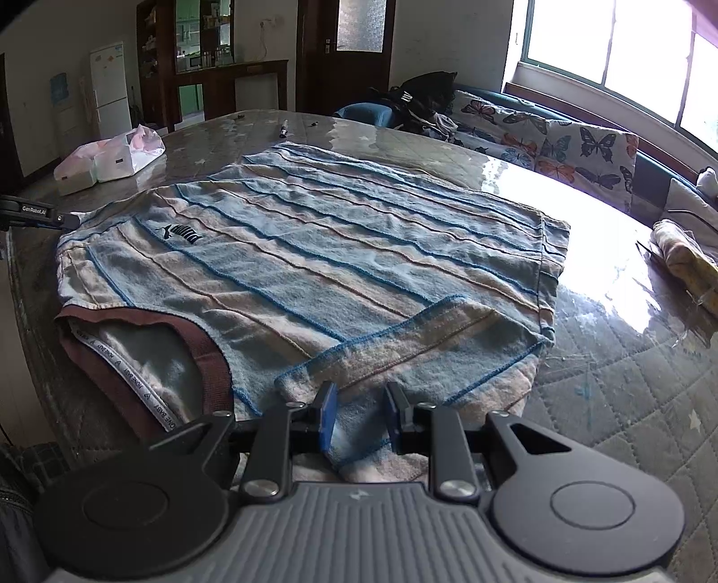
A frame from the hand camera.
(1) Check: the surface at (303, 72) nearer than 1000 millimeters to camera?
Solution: nope
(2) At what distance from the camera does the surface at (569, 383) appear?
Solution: 185 millimeters
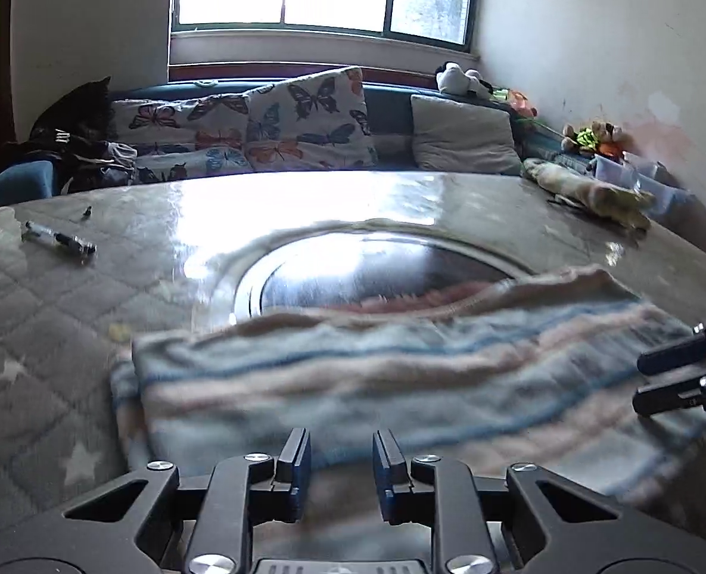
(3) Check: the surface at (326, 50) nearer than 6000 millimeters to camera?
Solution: yep
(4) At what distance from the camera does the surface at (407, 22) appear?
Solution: 2684 millimeters
